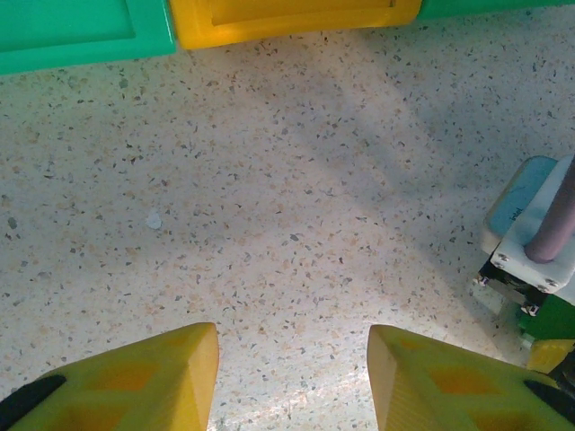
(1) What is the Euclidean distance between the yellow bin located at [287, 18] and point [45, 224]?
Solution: 5.9in
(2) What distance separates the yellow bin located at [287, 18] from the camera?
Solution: 6.3in
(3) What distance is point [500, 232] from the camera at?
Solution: 5.0in
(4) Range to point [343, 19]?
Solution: 6.6in
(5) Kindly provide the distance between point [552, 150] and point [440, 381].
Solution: 9.0in
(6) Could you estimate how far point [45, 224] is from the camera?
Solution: 6.5in
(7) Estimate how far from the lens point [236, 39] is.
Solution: 6.3in
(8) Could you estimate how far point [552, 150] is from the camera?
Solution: 8.9in
